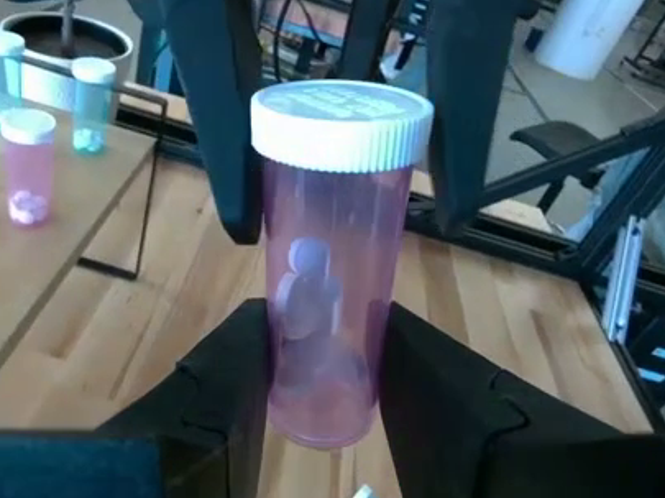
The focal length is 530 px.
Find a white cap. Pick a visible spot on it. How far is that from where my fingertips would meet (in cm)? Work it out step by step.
Where the fingertips would meet: at (330, 327), depth ≈ 11.0 cm
White cap: at (334, 125), depth ≈ 7.6 cm
Forward = object depth − fingertip depth = 7.6 − 11.0 = -3.4 cm
Right of the fingertips ≈ -0.3 cm
Down from the fingertips ≈ -3.4 cm
Total distance = √(forward² + right² + down²) = √((-3.4)² + (-0.3)² + (-3.4)²) = 4.8 cm
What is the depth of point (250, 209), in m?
0.11
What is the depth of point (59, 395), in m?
0.39
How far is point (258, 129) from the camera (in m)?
0.08
